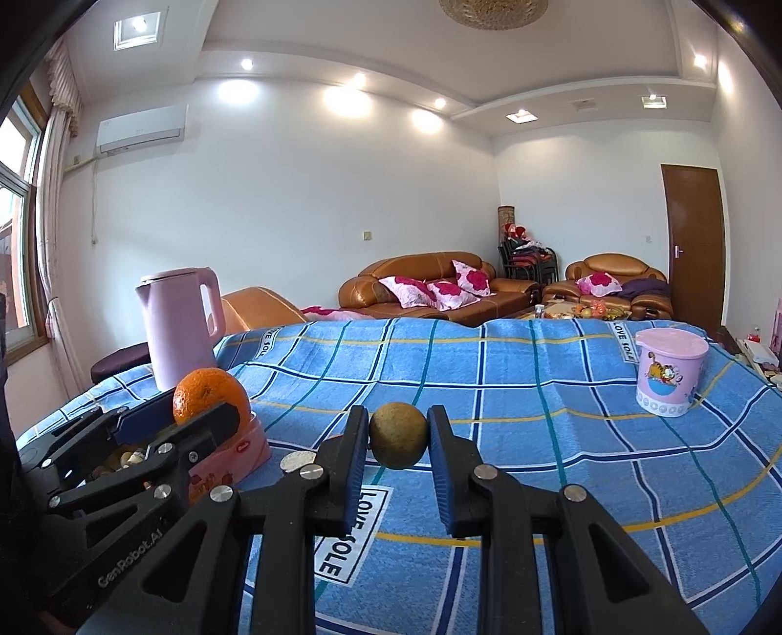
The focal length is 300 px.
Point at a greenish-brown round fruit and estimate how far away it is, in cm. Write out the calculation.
Pixel: (397, 426)
Edge pixels: (398, 402), (398, 469)
Apparent size = 469 - 402 = 67 px
Actual size ≈ 2.6 cm
Depth = focal length · actual size / apparent size = 300 · 2.6 / 67 = 11.6 cm
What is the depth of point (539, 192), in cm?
363.9
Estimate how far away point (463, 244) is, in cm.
371.0
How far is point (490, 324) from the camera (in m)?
0.446
